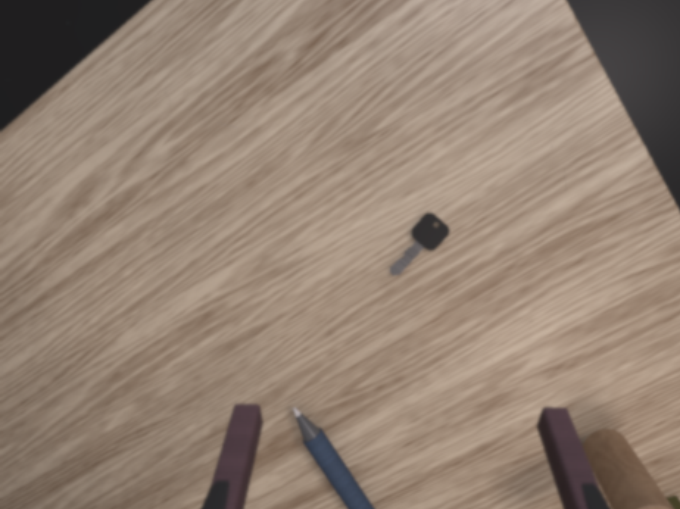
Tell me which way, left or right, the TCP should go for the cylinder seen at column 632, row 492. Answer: right
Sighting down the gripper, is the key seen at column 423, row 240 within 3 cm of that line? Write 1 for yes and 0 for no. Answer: 0
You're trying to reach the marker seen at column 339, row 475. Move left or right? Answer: left
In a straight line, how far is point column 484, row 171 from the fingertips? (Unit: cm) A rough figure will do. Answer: 21
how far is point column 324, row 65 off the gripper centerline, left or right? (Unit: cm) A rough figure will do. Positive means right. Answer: -4
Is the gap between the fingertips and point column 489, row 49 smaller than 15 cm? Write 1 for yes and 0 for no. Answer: 0
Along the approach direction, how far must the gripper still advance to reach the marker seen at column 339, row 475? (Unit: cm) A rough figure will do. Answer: 12
